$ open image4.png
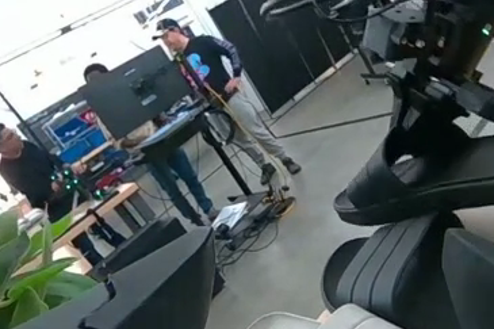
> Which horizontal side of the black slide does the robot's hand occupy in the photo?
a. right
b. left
b
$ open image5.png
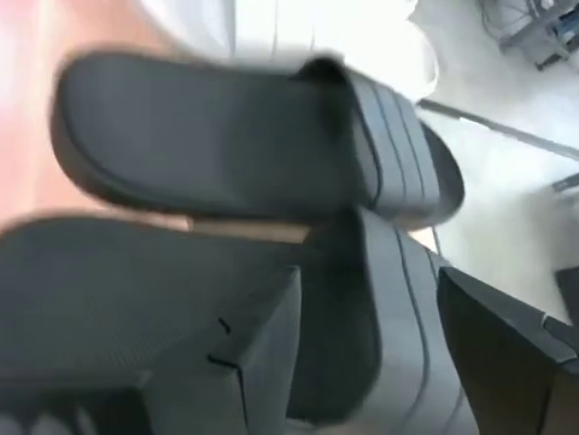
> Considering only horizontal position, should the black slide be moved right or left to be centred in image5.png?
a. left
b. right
b
